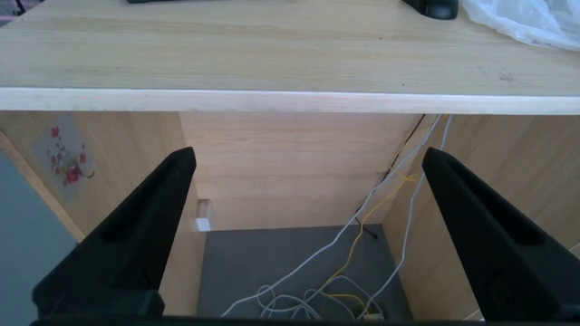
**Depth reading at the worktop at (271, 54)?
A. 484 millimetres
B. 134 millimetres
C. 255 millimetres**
C.

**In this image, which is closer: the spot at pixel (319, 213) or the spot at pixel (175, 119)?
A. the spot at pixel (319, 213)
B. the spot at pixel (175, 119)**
B.

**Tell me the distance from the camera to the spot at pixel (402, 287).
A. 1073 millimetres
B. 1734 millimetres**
A.

